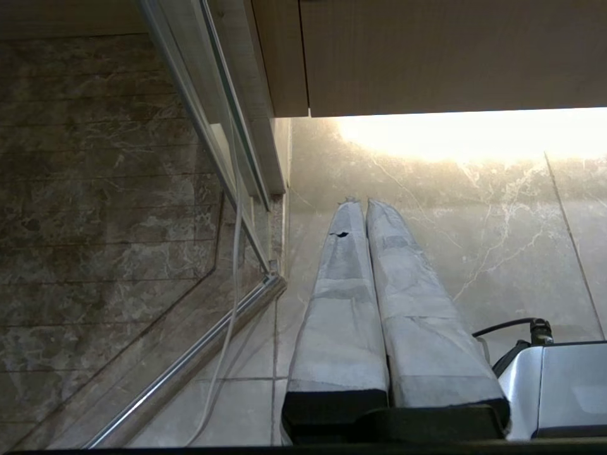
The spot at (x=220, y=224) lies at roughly 0.774m from the camera.
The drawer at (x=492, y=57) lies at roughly 0.566m from the camera.
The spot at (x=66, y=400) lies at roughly 0.622m from the camera.
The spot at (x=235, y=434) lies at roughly 0.608m from the camera.
